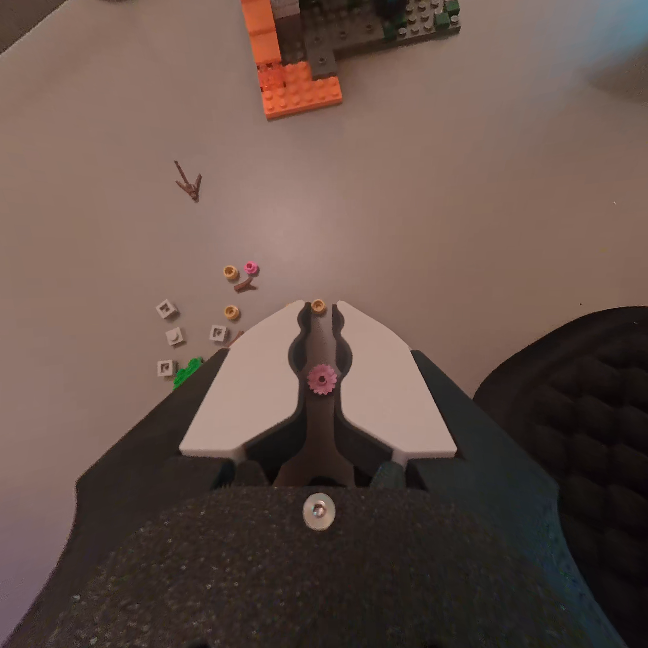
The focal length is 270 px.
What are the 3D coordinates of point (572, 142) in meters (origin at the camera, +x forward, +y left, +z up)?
(0.153, -0.140, 0.102)

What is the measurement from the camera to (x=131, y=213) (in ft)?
0.548

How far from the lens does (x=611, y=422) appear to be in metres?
0.111

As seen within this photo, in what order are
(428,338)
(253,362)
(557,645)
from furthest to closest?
(428,338) > (253,362) > (557,645)

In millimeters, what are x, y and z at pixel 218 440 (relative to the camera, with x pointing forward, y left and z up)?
(65, 25, -28)

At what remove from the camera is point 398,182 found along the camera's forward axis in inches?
6.20

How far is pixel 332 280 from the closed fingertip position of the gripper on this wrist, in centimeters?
1.8

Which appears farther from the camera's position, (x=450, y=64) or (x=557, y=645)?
(x=450, y=64)

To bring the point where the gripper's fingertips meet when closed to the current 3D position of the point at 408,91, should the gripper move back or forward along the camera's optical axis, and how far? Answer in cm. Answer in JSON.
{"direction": "forward", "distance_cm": 2.3}

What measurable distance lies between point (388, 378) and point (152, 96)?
0.235 metres

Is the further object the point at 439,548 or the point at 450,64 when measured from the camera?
the point at 450,64

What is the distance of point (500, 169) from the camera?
0.154m

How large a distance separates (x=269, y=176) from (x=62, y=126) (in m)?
0.148

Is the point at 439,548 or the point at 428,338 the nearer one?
the point at 439,548

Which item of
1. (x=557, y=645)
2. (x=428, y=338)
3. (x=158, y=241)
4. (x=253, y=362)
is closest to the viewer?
(x=557, y=645)

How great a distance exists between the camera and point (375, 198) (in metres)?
0.157

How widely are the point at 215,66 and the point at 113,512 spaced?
246 mm

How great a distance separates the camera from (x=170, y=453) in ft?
0.202

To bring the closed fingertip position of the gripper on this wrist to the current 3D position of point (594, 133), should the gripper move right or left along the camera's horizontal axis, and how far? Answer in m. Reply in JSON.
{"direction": "right", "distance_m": 0.153}

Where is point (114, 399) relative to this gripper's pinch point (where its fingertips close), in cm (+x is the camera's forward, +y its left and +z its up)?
(0.5, 11.3, -5.0)

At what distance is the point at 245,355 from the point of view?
9.1cm

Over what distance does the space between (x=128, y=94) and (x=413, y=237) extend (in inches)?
8.33

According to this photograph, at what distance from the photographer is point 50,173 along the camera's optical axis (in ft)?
0.576

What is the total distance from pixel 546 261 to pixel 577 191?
44mm

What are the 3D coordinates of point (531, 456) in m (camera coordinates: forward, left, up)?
(0.112, -0.085, -0.054)

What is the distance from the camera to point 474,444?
0.065m

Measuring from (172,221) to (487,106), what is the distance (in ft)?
0.655
